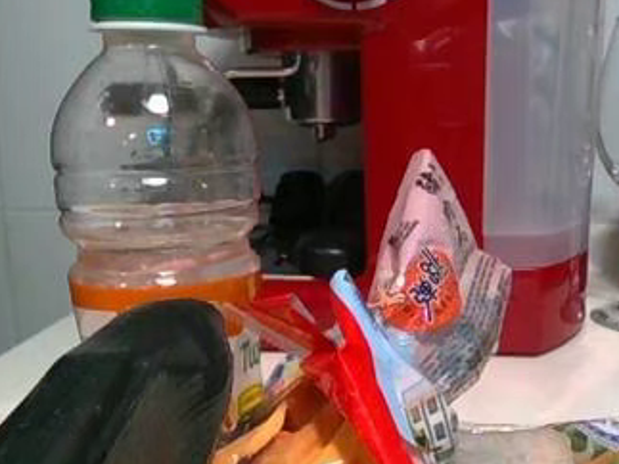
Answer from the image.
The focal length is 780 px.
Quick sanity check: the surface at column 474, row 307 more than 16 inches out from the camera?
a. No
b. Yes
a. No
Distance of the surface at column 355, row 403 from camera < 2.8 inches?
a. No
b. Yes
a. No
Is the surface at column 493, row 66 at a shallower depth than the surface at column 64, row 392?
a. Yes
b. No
b. No
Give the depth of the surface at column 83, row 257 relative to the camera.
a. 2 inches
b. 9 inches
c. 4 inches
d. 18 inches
b. 9 inches
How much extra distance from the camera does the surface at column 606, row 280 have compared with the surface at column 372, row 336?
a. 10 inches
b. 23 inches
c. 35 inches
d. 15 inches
d. 15 inches
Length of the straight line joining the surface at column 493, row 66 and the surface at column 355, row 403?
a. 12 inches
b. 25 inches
a. 12 inches
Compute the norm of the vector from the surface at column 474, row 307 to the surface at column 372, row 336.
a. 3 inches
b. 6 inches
a. 3 inches
